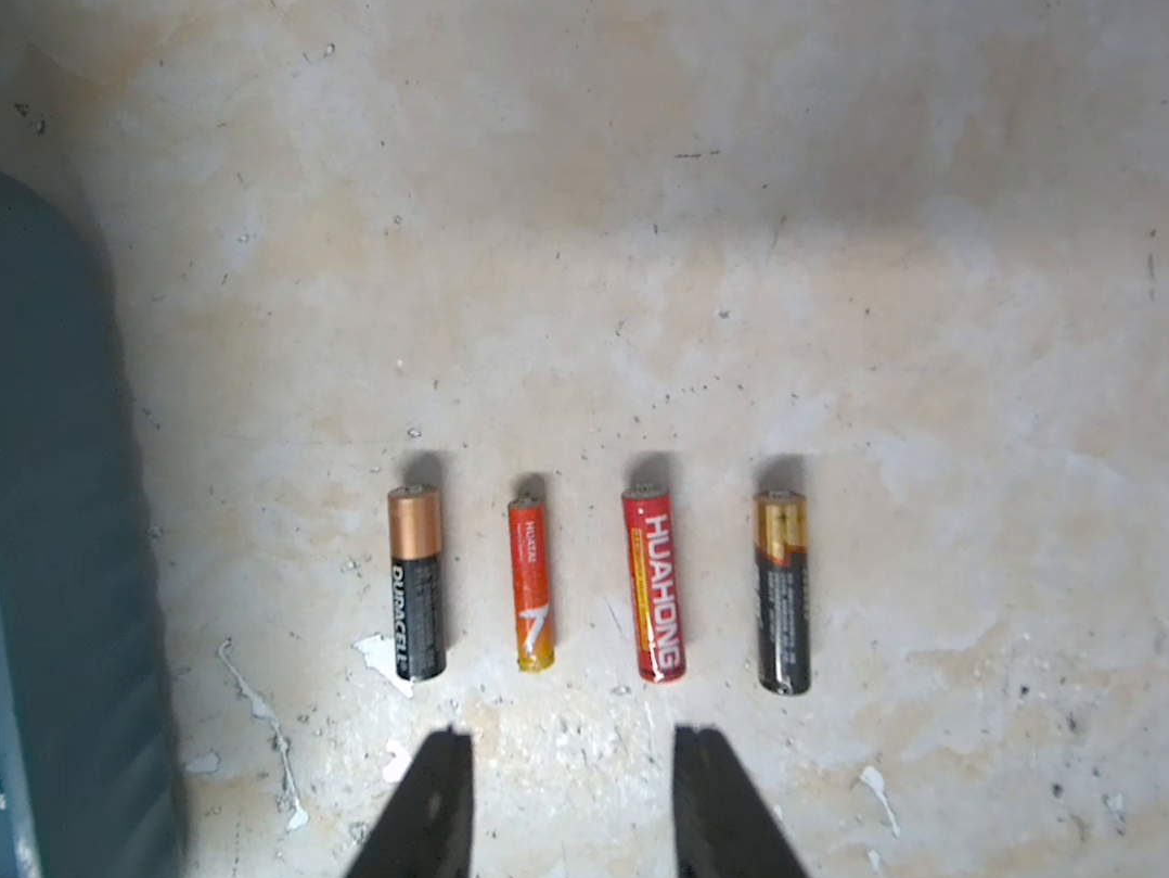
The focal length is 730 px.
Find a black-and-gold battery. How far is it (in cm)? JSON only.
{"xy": [782, 593], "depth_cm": 19.1}
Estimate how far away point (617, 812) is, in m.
0.210
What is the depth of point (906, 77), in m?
0.194
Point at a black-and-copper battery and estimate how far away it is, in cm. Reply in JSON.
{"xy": [414, 583], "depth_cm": 19.6}
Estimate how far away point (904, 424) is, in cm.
19.9
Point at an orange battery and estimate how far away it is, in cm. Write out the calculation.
Location: (529, 573)
Endpoints: (524, 496), (538, 671)
Apparent size = √((538 - 524)² + (671 - 496)²) = 176 px
Physical size ≈ 4.5 cm
Distance = focal length · physical size / apparent size = 730 · 4.5 / 176 = 18.7 cm
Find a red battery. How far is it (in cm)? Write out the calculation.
Location: (654, 586)
Endpoints: (646, 487), (664, 682)
Apparent size = √((664 - 646)² + (682 - 487)²) = 196 px
Physical size ≈ 4.9 cm
Distance = focal length · physical size / apparent size = 730 · 4.9 / 196 = 18.3 cm
